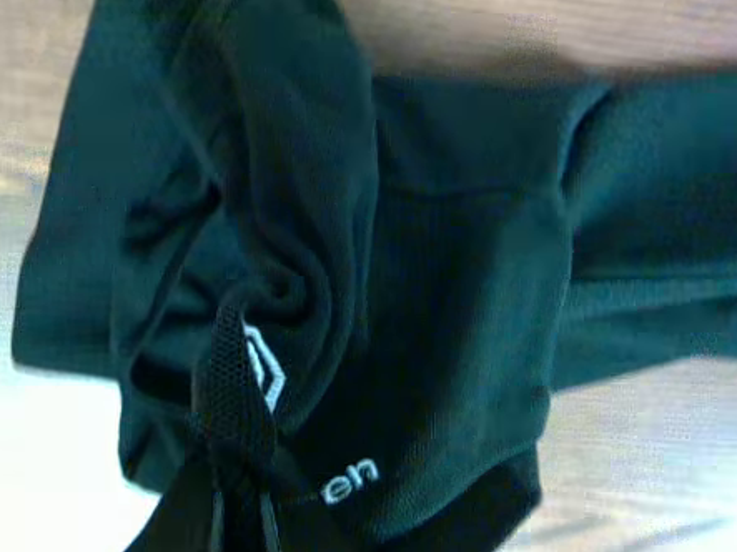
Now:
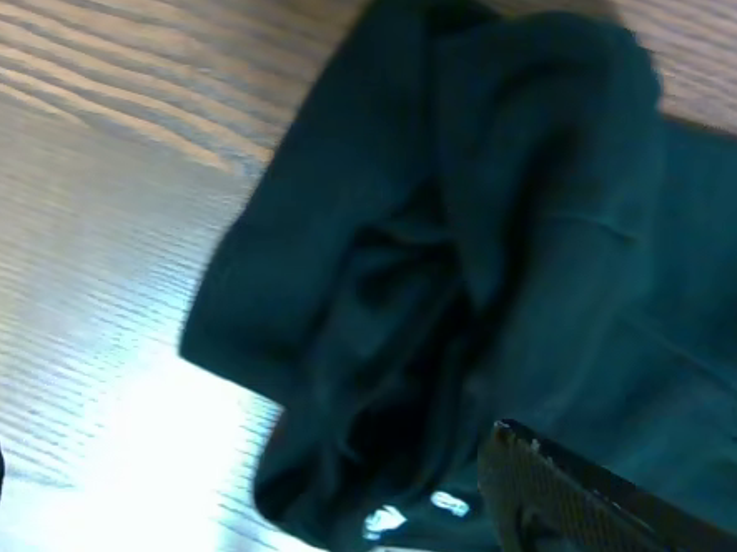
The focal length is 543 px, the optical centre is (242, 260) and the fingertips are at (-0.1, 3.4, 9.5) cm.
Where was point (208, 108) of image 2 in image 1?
out of view
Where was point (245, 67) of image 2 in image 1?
[5, 89]
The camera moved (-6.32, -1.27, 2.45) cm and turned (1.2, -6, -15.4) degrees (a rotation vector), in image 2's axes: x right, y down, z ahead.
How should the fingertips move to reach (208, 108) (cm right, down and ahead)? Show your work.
Same point in image 1: out of view, so can't triangulate
Estimated depth ~ 25.4 cm
Right of the camera = (x - centre x) * depth / focal length = (208 - 242) * 25.4 / 543 = -1.6 cm
Down from the camera = (y - centre y) * depth / focal length = (108 - 260) * 25.4 / 543 = -7.1 cm
From the fingertips = (right, down, depth) - fingertips = (-1.6, -7.1, 25.4) - (-0.1, 3.4, 9.5) = (-1.5, -10.5, 15.9) cm
Is that point where the fingertips would close? no
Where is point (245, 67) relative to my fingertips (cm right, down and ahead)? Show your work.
Same point in image 1: (5, 89)
Lens distortion: small
Without the rotation = (5, 89) rotated by (-1.2, 6, 15.4) degrees = (120, 60)
Disparity in x = 120 - 245 = -125 px
Pixels from centre = 120 - 242 = -122 px
Depth = (focal length * move right - pixels from centre * move ahead) / disparity = (543 * (-6.32) - (-122) * 2.45) / (-125) = (-3431.76 - (-298.9)) / (-125) = -3132.86 / (-125) = 25.1 cm
Right of the camera = (x - centre x) * depth / focal length = (245 - 242) * 25.1 / 543 = 0.1 cm
Down from the camera = (y - centre y) * depth / focal length = (67 - 260) * 25.1 / 543 = -8.9 cm
From the fingertips = (right, down, depth) - fingertips = (0.1, -8.9, 25.1) - (-0.1, 3.4, 9.5) = (0.2, -12.3, 15.6) cm
Is that point where the fingertips would close? no
